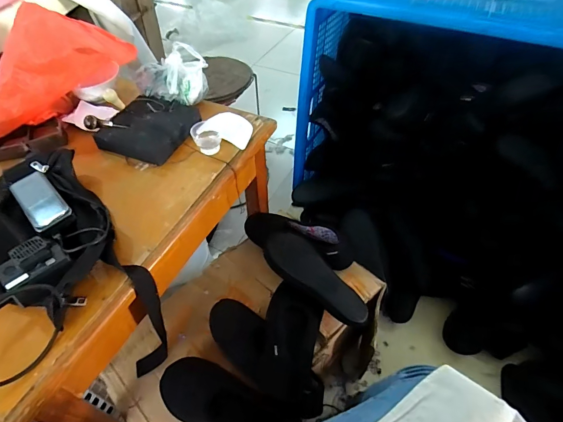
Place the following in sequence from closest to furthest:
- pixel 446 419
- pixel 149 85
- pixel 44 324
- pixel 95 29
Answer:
pixel 44 324, pixel 446 419, pixel 95 29, pixel 149 85

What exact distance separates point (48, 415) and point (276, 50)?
1999 mm

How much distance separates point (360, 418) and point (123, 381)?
17.22 inches

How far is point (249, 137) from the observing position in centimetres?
65.9

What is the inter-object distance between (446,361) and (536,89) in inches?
27.84

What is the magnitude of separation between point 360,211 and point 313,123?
0.332 metres

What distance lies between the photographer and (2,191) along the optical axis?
1.660 ft

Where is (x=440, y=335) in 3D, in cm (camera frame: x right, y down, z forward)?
(42.6, 33.8, 98.7)

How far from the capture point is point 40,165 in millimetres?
539

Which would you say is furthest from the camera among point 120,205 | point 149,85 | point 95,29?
point 149,85

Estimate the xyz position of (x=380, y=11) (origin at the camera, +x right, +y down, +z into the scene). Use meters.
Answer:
(0.219, -0.450, 0.809)

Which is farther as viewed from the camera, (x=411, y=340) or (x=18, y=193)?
(x=411, y=340)

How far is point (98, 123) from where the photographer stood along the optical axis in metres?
0.584

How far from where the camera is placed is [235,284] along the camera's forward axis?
0.756 metres

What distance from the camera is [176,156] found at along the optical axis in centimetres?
62.3

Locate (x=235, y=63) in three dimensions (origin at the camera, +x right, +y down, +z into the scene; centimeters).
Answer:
(-15.6, -49.7, 115.8)

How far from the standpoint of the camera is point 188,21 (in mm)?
2188

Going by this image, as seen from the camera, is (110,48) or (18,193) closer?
(18,193)

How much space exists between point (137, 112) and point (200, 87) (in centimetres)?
13.6

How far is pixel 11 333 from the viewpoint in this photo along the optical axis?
1.331ft

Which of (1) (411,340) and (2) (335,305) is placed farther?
(1) (411,340)

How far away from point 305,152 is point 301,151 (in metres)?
0.023

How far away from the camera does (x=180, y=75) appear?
0.694 metres
